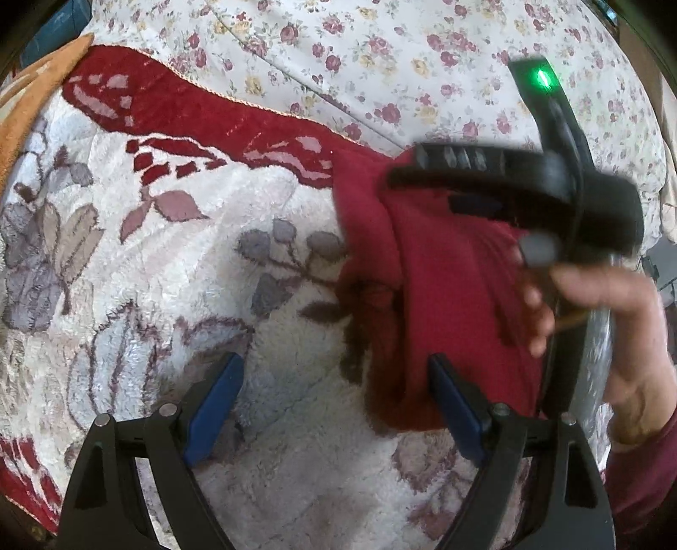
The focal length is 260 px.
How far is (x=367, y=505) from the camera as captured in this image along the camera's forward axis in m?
0.100

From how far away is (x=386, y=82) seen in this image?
0.793 ft

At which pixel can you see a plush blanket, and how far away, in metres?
[169, 275], 0.137 metres

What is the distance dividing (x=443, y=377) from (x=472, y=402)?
0.021 metres

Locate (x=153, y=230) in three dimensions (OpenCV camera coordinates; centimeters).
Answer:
(-13.2, -3.9, 15.3)

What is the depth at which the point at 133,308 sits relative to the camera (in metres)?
0.121

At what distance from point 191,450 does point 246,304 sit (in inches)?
3.43

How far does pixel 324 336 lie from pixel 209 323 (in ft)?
0.205

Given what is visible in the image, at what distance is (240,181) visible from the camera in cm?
18.5

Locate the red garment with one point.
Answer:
(457, 296)

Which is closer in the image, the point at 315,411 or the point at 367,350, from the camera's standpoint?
the point at 315,411

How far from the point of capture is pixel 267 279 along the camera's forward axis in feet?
0.489

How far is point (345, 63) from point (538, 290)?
12.11 inches

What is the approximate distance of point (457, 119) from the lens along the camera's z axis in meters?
0.263

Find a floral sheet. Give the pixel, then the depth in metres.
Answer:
(381, 64), 0.228 metres

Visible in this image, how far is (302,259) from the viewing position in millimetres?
163

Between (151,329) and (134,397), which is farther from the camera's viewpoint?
(151,329)

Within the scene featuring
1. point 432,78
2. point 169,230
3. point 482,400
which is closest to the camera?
point 482,400

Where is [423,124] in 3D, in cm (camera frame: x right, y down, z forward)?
(11.2, -20.2, 27.1)

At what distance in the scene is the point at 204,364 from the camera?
0.355 feet
